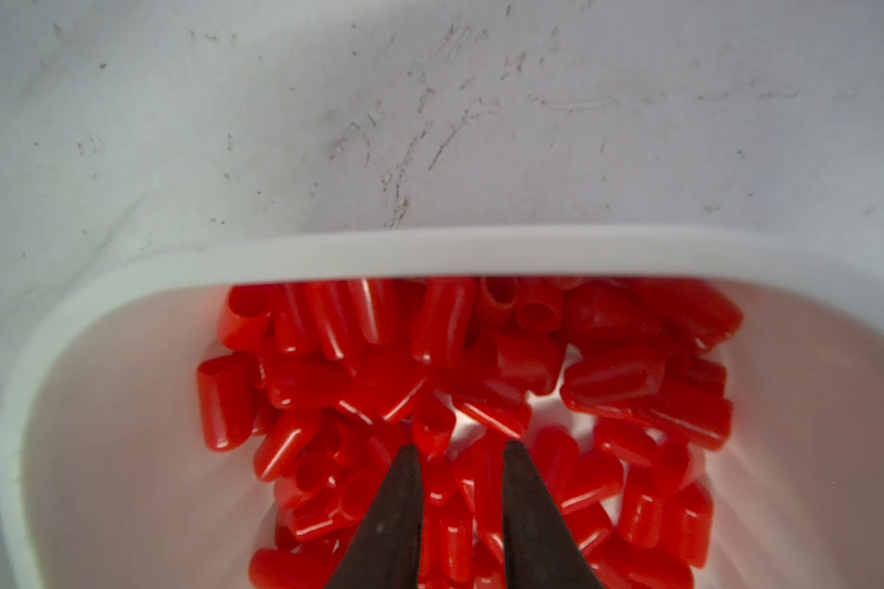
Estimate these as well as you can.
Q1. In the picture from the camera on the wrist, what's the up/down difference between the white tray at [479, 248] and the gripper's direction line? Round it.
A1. 6 centimetres up

